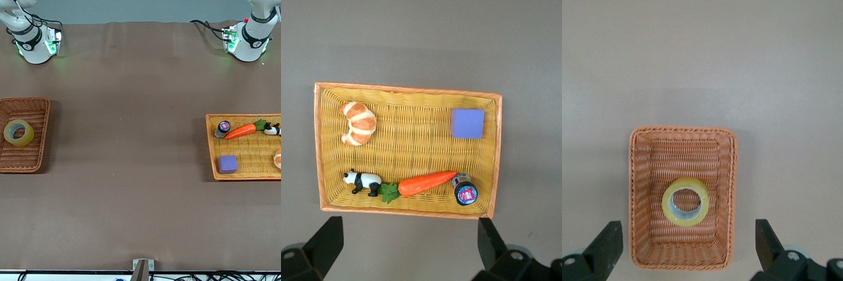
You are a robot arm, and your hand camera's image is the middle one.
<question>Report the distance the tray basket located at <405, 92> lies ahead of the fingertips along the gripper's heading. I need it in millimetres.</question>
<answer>329 millimetres</answer>
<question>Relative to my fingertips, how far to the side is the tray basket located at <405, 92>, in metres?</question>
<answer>left 0.031 metres</answer>
